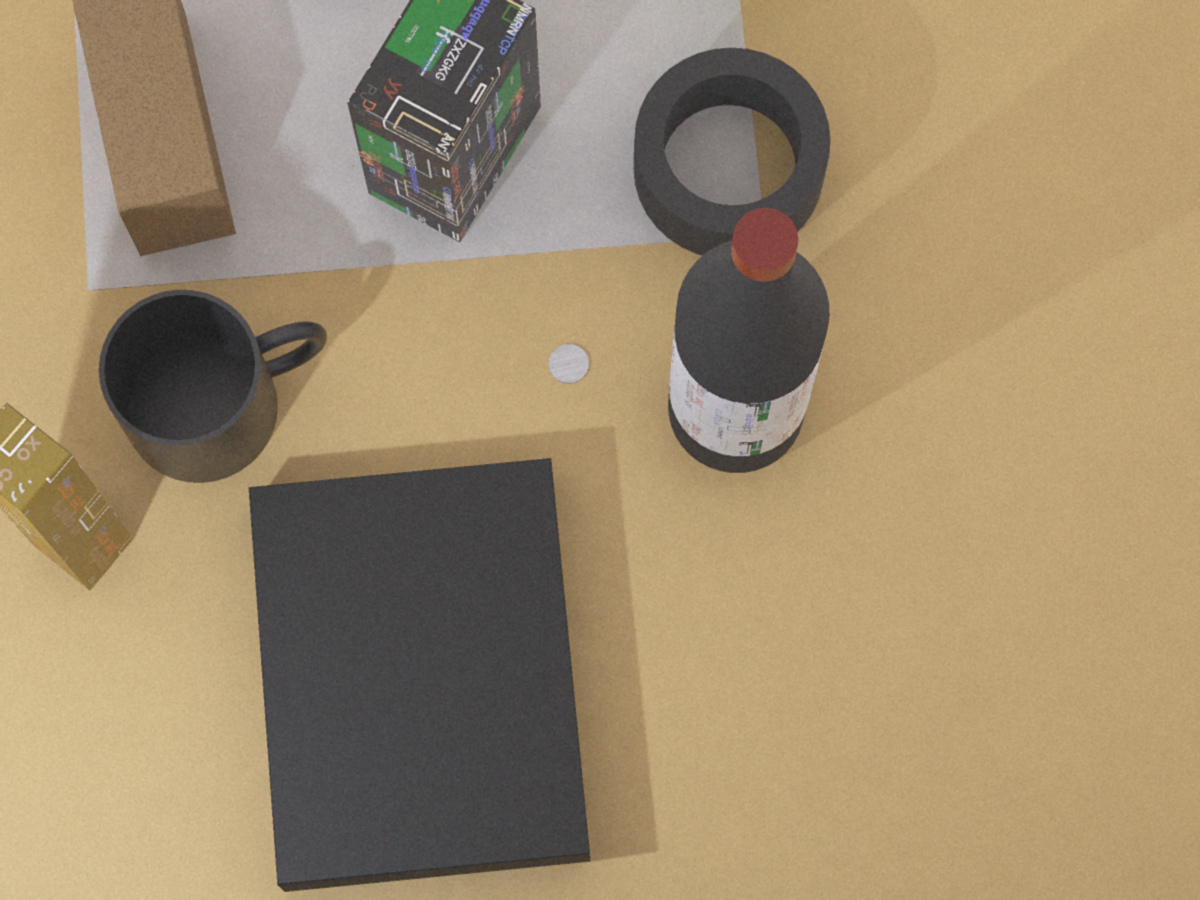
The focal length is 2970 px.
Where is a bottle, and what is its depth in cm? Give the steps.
Location: (746, 346)
Opposite edges: (674, 329), (821, 350)
Size in the image = sqrt((821 - 674)^2 + (350 - 329)^2) = 148 px
Actual size ≈ 7.3 cm
Distance = focal length * actual size / size in the image = 2970 * 7.3 / 148 = 146.5 cm
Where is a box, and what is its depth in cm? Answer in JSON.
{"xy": [447, 107], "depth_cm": 153.1}
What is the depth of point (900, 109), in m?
1.688
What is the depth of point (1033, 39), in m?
1.698
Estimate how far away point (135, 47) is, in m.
1.611
